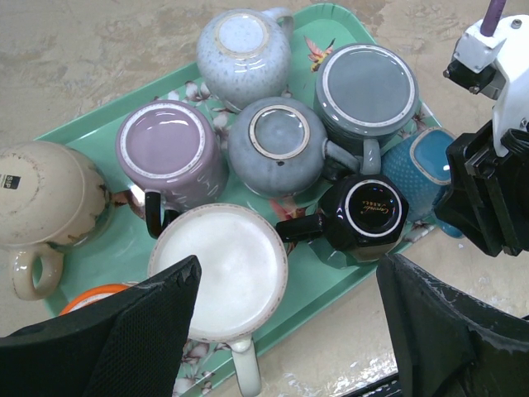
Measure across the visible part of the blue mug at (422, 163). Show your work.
Physical span ≈ 6.1 cm
Opposite edges: (408, 137), (439, 194)
Span in the image = √((439 − 408)² + (194 − 137)²) = 65 px
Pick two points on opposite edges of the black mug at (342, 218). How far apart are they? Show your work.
Physical span ≈ 6.9 cm
Opposite edges: (325, 193), (372, 260)
Span in the image = √((372 − 325)² + (260 − 193)²) = 82 px
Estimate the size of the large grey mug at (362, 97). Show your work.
Physical span ≈ 10.5 cm
Opposite edges: (336, 142), (390, 51)
Span in the image = √((390 − 336)² + (142 − 51)²) = 106 px
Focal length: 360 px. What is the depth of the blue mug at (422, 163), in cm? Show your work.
Distance from the camera = focal length × physical span ÷ span in the image = 360 × 6.1 ÷ 65 = 33.8 cm
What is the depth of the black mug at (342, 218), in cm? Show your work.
Distance from the camera = focal length × physical span ÷ span in the image = 360 × 6.9 ÷ 82 = 30.3 cm
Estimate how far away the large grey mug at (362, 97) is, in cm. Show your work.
Distance from the camera = focal length × physical span ÷ span in the image = 360 × 10.5 ÷ 106 = 35.7 cm
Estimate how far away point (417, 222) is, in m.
0.401
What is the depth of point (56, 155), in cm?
29.4
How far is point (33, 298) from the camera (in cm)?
29.8
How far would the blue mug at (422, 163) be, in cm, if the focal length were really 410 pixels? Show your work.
Distance from the camera = focal length × physical span ÷ span in the image = 410 × 6.1 ÷ 65 = 38.5 cm
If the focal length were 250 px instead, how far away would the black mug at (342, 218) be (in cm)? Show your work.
Distance from the camera = focal length × physical span ÷ span in the image = 250 × 6.9 ÷ 82 = 21.0 cm
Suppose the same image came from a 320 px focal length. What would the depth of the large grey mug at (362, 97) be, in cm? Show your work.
Distance from the camera = focal length × physical span ÷ span in the image = 320 × 10.5 ÷ 106 = 31.7 cm
